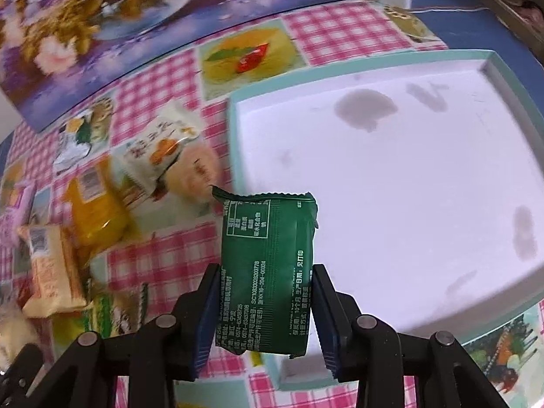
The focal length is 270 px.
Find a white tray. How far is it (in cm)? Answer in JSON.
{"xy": [436, 174], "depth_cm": 18.0}
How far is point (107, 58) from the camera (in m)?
0.309
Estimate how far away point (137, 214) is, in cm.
23.8
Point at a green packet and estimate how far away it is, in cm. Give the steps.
Location: (266, 230)
Edges: (221, 270), (311, 272)
Apparent size = √((311 − 221)² + (272 − 270)²) = 90 px
Real size ≈ 3.8 cm
Depth = focal length × real size / apparent size = 270 × 3.8 / 90 = 11.4 cm
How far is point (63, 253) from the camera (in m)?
0.205
